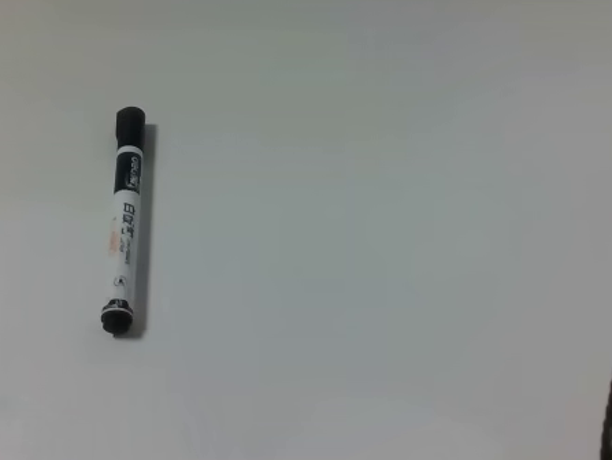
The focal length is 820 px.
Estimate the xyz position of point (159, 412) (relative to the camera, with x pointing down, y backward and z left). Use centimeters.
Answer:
(8.4, -37.9, 6.7)

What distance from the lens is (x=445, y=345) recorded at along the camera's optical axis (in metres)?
0.41

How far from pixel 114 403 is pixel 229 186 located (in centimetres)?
14.0

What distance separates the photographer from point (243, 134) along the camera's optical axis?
1.599ft

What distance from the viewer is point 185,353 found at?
0.40m

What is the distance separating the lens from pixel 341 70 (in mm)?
525

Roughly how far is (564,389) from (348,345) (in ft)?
0.33

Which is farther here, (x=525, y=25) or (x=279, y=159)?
(x=525, y=25)

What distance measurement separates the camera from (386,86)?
51.7 cm

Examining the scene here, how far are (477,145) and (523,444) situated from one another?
0.596 feet

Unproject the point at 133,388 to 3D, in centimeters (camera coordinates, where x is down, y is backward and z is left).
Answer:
(7.4, -38.5, 8.1)

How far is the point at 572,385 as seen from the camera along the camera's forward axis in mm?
398

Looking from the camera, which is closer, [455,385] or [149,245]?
[455,385]

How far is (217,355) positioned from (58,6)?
0.963 ft

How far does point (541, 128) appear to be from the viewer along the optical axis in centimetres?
50.0

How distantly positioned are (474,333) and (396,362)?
0.04 metres

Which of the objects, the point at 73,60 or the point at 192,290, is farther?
the point at 73,60

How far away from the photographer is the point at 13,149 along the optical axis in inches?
18.62

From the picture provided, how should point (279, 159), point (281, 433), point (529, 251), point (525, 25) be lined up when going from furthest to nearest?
point (525, 25), point (279, 159), point (529, 251), point (281, 433)

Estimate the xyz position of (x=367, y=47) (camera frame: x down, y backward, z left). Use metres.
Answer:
(-0.119, -0.540, -0.040)

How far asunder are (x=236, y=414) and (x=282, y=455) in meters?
0.03

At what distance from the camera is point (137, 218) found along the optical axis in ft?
1.42

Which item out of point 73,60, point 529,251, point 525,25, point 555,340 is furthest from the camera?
point 525,25
